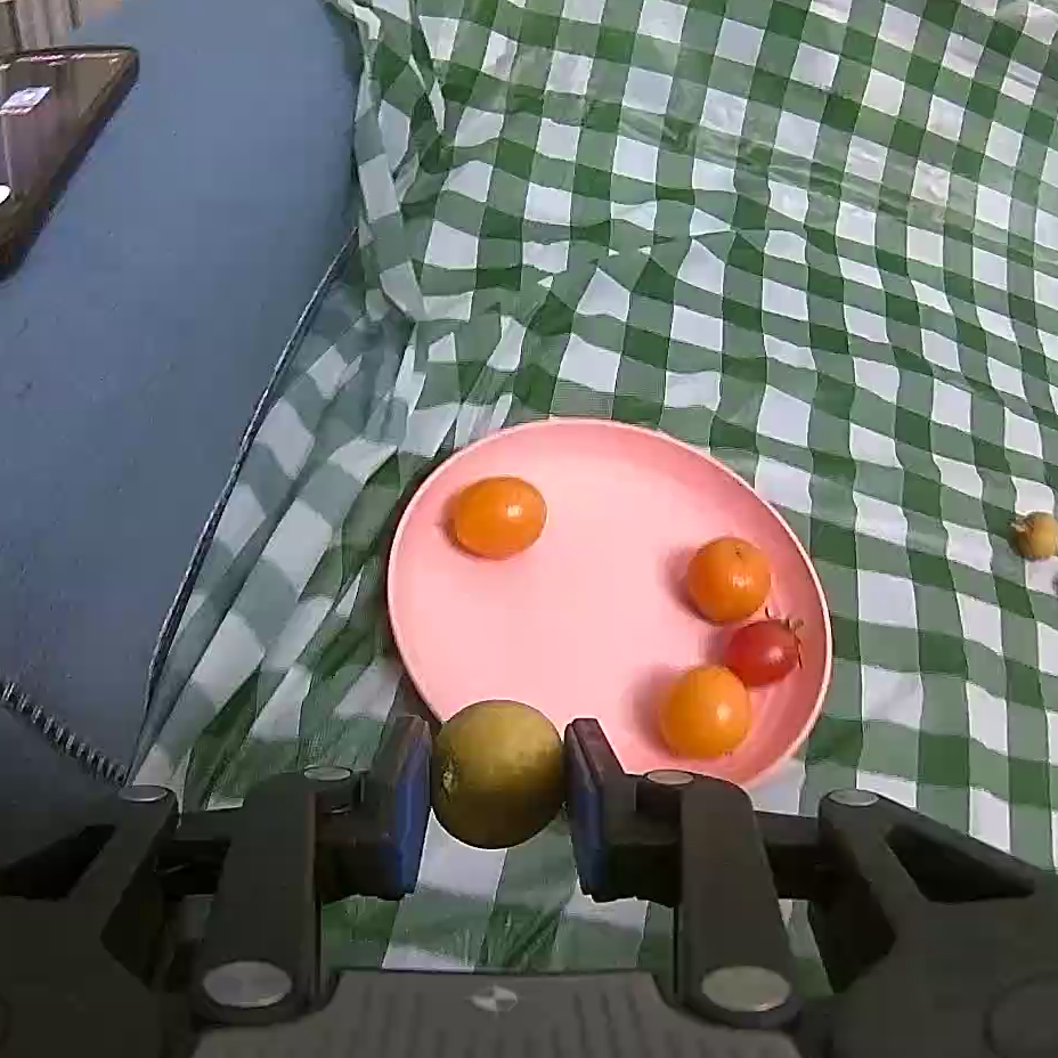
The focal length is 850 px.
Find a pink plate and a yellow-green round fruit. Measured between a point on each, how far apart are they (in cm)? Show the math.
Pink plate: pixel (577, 627), depth ≈ 36.8 cm
Yellow-green round fruit: pixel (495, 776), depth ≈ 12.5 cm
Gap across the image ≈ 3.5 cm
Depth gap = 36.8 − 12.5 = 24.3 cm
Total distance = √(gap across the image² + depth gap²) = √(3.5² + 24.3²) = 24.6 cm
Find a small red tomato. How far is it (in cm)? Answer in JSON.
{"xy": [761, 653], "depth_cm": 35.0}
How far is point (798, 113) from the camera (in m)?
0.568
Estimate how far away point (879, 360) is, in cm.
51.4
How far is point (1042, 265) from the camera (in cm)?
58.1
